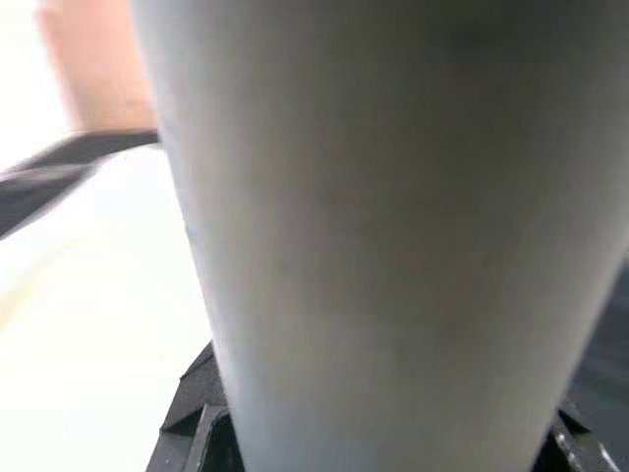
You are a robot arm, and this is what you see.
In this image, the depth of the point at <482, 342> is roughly 1.8 inches.
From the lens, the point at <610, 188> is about 1.6 inches away.
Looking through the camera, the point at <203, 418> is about 2.5 inches away.
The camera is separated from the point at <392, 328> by 1.8 inches.
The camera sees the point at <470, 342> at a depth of 1.8 inches.
